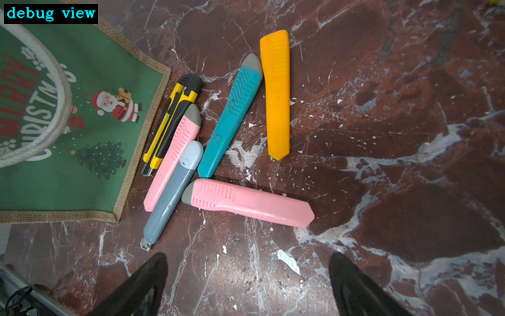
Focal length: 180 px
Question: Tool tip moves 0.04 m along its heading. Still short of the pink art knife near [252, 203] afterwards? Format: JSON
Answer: {"value": true}

